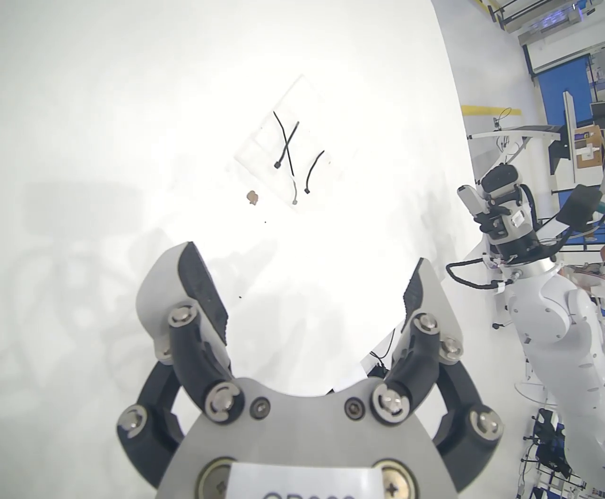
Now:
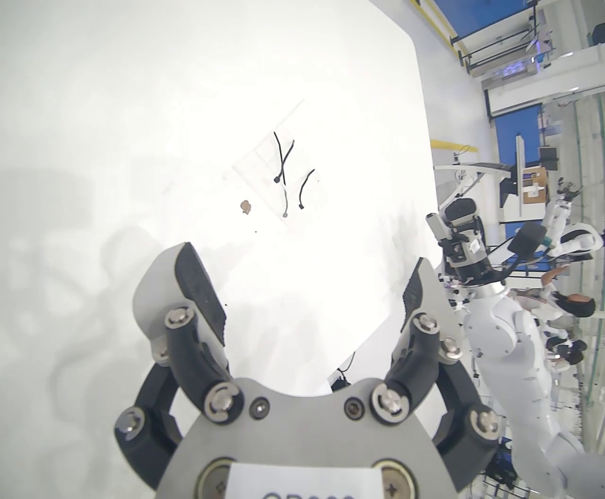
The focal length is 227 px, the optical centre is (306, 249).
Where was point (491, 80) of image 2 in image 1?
[529, 33]
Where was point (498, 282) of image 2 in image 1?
[547, 259]
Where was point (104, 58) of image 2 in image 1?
[97, 67]
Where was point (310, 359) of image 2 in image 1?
[333, 348]
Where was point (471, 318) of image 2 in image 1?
[517, 301]
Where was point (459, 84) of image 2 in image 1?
[493, 42]
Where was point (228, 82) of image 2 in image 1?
[222, 72]
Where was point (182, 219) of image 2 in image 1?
[188, 215]
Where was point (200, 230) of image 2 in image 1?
[207, 225]
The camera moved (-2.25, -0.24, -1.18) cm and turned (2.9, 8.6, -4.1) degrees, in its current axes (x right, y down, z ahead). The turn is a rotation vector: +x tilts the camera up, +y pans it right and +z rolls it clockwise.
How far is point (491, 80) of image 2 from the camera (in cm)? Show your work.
In image 1: (529, 33)
Lens distortion: too large to triangulate
Estimated depth ~ 356.9 cm
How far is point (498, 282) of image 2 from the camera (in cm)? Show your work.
In image 1: (547, 259)
Lens distortion: too large to triangulate
Estimated depth ~ 36.8 cm
